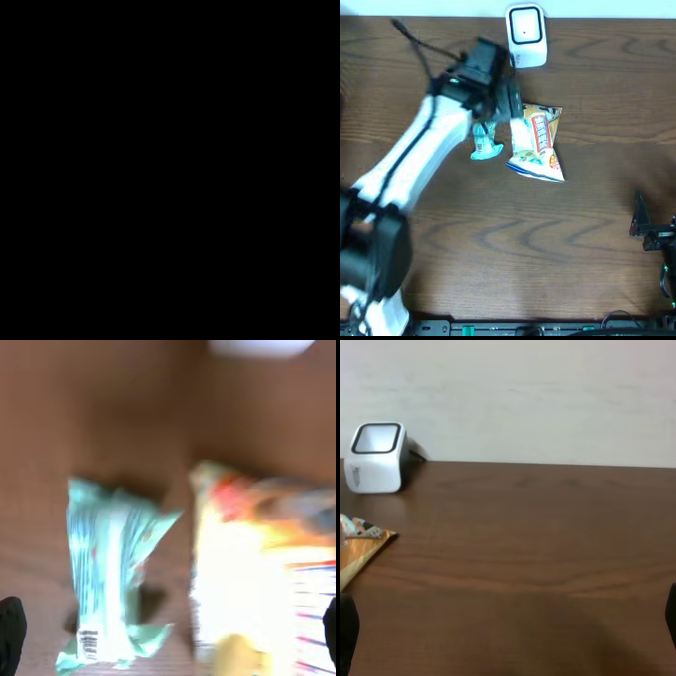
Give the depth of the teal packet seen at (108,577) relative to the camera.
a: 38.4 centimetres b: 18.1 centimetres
b
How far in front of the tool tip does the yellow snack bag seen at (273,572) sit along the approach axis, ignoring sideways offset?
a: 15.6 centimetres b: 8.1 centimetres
b
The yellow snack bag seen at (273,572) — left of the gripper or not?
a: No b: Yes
a
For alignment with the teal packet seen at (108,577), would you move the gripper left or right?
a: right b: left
b
